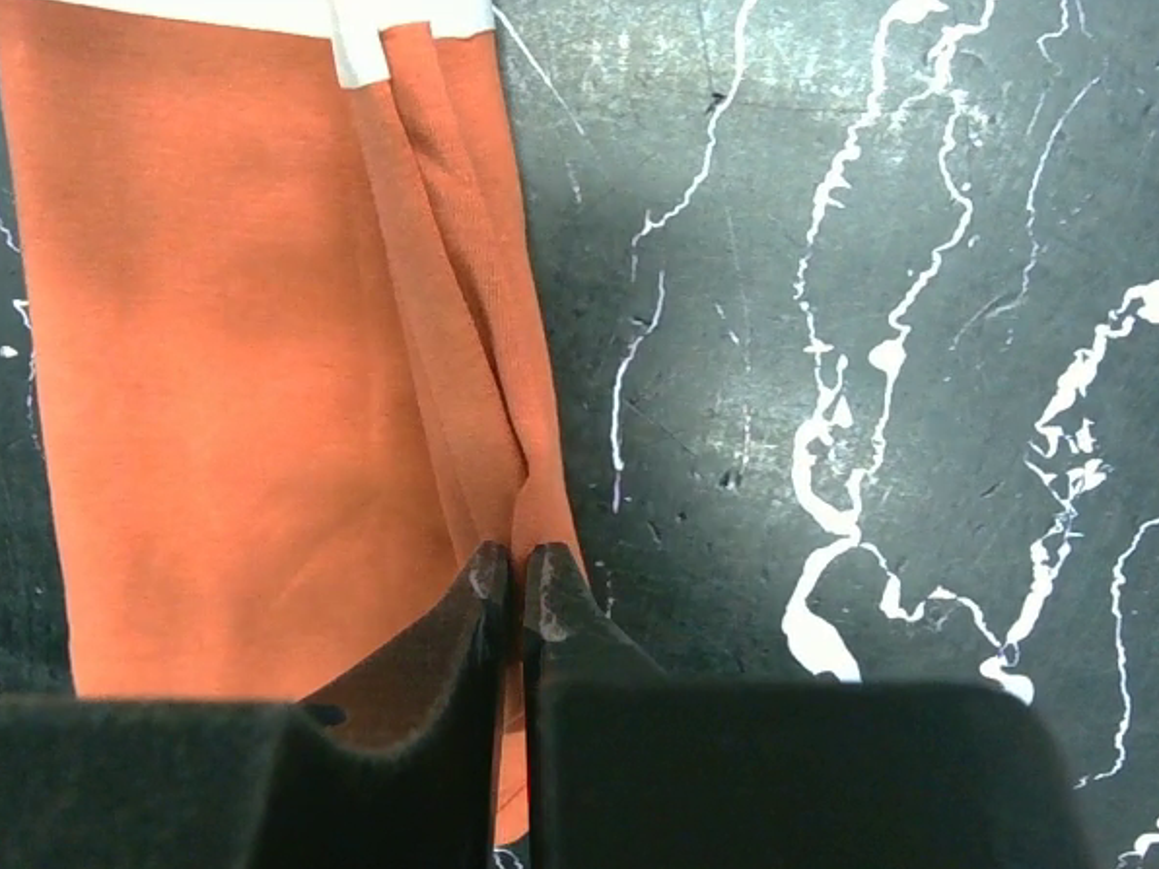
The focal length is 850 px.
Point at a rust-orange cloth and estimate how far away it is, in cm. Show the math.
Pixel: (296, 362)
Opposite edges: (35, 358), (533, 294)
Size in pixels = sqrt((533 - 35)**2 + (358 - 294)**2) = 502 px
Real size ~ 11.0 cm
Distance from the camera = focal length * real size / size in pixels = 850 * 11.0 / 502 = 18.6 cm
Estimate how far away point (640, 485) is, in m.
0.19
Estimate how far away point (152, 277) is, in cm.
17.5
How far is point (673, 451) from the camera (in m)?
0.19
